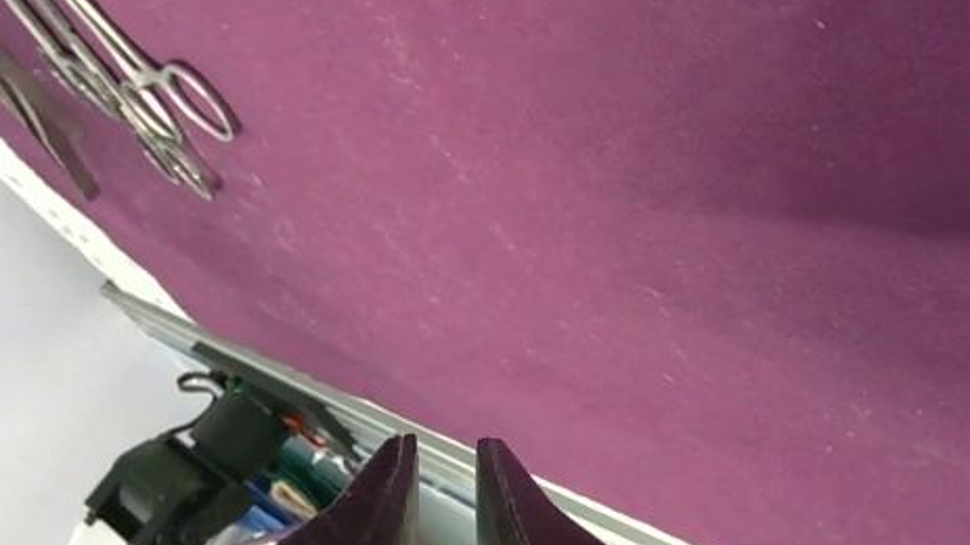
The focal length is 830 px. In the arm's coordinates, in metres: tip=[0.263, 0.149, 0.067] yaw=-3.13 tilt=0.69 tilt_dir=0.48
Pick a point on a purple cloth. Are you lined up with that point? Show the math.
Purple cloth: pixel (667, 160)
Going straight down, the gripper lands at: (616, 227)
Offset right in the image ≈ 0.005 m
Offset up in the image ≈ 0.027 m
Image right, in the arm's axes = (cos(yaw), sin(yaw)) = (cos(-3.13), sin(-3.13)) = (-1.000, -0.012)
Image up, in the arm's axes = (-sin(yaw), cos(yaw)) = (0.012, -1.000)
Move = offset right * image right + offset up * image up = 0.005 * (-1.000, -0.012) + 0.027 * (0.012, -1.000) = (-0.005, -0.027) m
Target = tip + move = (0.263, 0.149) + (-0.005, -0.027) = (0.258, 0.122) m
Length of the move = sqrt((-0.005)^2 + (-0.027)^2) = 0.027 m
Lined up (within 0.02 m)? 0.027 >= 0.02, so no
